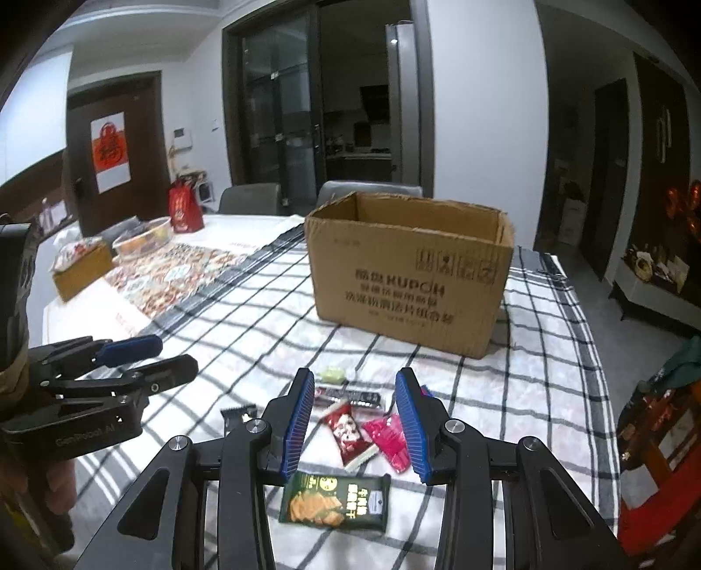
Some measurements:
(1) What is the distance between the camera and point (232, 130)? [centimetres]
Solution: 163.1cm
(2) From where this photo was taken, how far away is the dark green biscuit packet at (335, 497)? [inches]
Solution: 6.7in
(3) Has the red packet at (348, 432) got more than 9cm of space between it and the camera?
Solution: yes
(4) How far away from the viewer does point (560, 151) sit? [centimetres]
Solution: 226.3cm
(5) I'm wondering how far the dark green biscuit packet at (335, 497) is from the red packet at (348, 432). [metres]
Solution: 0.061m
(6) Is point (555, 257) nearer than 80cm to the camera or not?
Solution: yes
